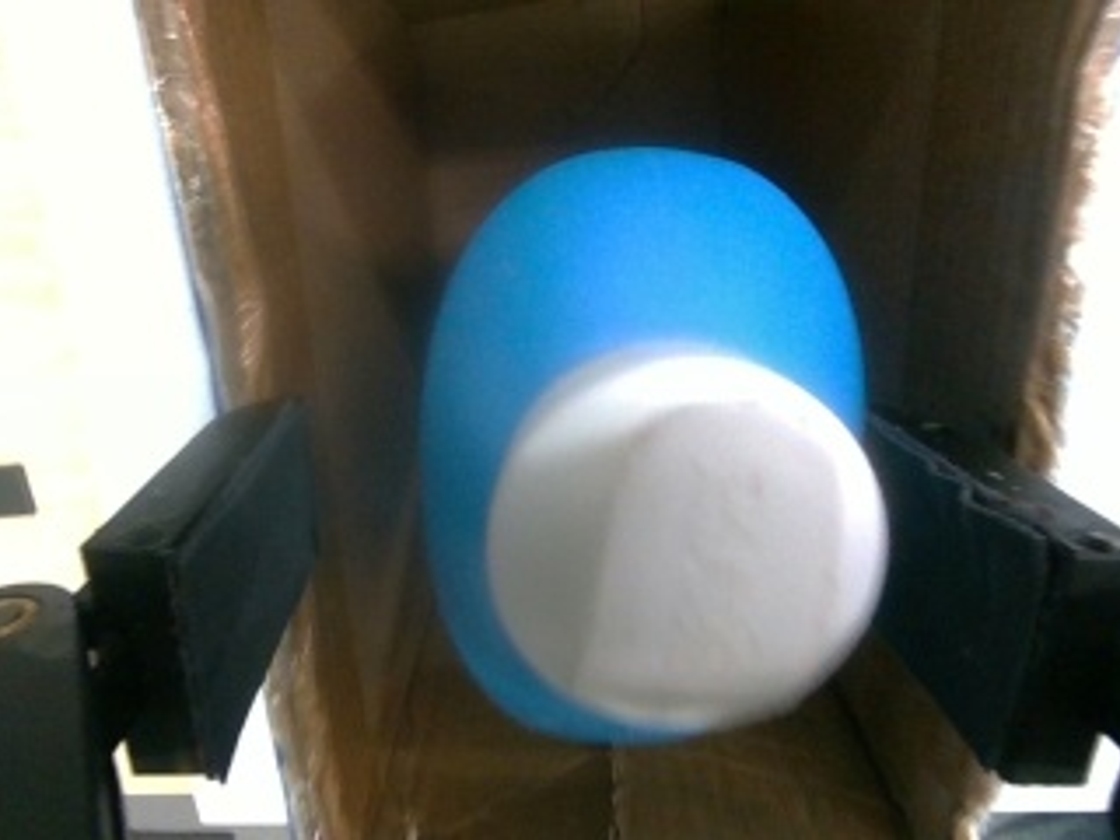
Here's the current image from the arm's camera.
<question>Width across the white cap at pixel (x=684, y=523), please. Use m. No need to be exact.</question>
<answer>I'd say 0.03 meters.</answer>
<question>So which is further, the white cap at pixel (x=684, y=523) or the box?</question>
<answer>The farther one is the box.</answer>
